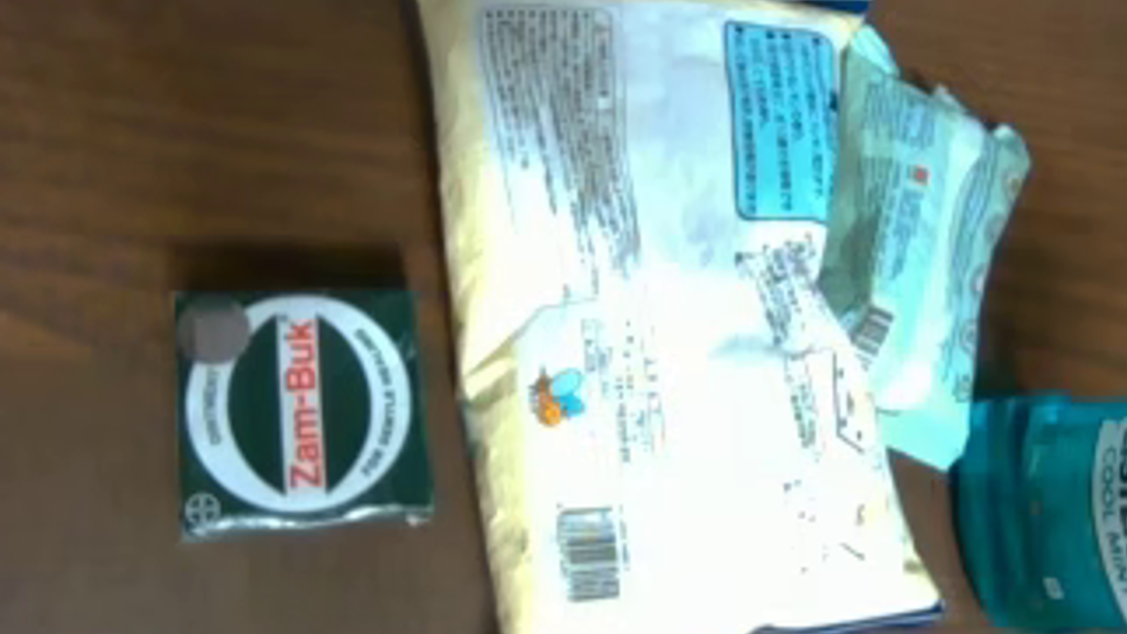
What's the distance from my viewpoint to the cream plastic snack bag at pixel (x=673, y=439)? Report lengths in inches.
Around 12.1 inches
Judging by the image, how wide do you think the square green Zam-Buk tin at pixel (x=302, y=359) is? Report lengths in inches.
Around 2.3 inches
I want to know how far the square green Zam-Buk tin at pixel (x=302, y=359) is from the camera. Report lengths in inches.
Around 11.5 inches
